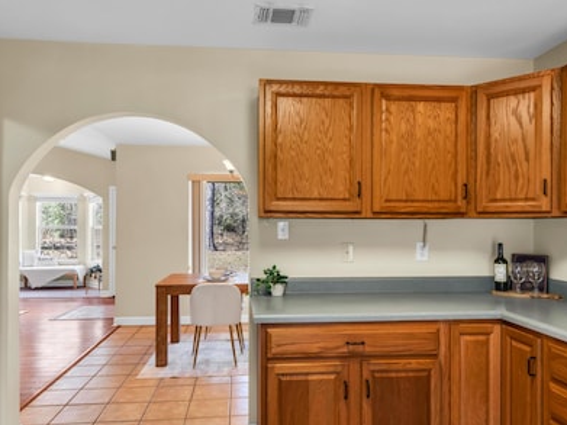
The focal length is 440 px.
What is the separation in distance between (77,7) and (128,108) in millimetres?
586

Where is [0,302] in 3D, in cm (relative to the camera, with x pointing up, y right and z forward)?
(-52, -164, 250)

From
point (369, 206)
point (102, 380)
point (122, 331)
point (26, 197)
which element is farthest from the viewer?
point (26, 197)

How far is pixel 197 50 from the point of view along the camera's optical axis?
2669 millimetres

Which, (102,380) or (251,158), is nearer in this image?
(251,158)

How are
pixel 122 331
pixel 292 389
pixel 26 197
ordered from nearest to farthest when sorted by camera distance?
pixel 292 389 → pixel 122 331 → pixel 26 197

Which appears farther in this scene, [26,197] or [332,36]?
[26,197]

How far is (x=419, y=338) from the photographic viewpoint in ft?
6.98

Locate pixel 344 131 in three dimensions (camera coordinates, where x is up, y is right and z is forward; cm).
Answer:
(44, 33, 243)

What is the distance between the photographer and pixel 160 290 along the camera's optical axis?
414 centimetres

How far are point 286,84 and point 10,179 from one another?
1.69 m

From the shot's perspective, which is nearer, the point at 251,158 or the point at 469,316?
the point at 469,316

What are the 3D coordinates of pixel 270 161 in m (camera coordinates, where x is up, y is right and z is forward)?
(0.27, -0.07, 2.40)

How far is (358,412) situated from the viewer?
209 cm

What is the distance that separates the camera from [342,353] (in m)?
2.09

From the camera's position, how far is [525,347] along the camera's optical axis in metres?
2.02

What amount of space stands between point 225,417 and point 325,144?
198 centimetres

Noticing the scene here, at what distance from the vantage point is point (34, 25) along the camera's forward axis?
2.39 metres

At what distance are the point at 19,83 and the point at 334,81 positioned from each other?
183 centimetres

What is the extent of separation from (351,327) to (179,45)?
1898mm

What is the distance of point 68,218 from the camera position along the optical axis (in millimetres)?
9732

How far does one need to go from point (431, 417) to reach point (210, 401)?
1.76m

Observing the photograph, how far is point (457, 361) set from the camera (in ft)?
7.05
